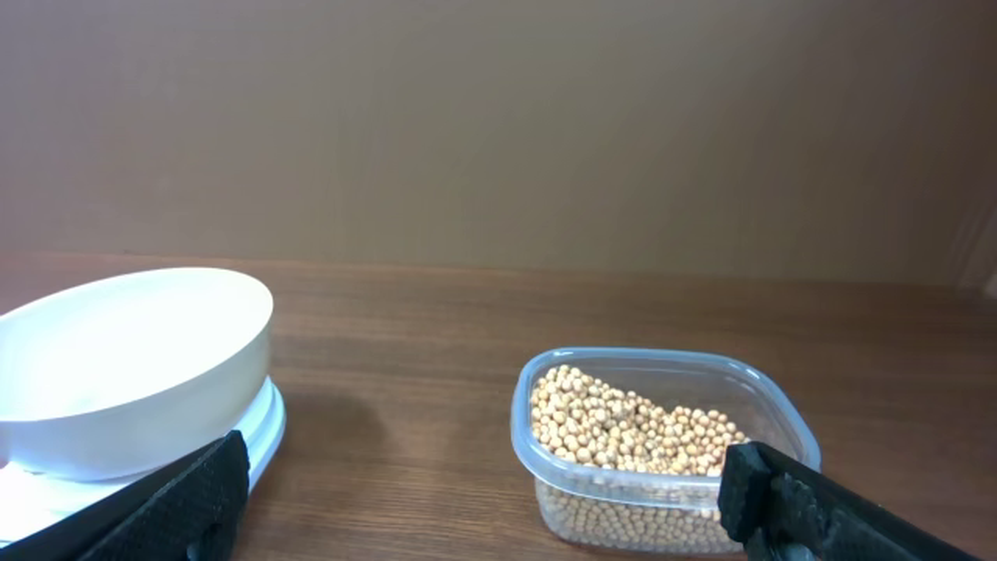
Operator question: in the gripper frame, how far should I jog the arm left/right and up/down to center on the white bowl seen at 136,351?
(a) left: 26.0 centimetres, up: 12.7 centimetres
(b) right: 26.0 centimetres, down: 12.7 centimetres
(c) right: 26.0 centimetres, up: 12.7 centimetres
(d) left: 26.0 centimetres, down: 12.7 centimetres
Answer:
d
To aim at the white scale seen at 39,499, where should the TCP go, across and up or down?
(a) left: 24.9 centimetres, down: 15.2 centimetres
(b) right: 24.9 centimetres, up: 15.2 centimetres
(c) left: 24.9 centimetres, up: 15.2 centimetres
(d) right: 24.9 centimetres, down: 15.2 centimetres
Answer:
a
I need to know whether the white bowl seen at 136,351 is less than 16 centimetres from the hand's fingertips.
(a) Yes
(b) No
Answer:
b
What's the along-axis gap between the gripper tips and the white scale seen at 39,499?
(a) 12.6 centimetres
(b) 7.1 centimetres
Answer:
a
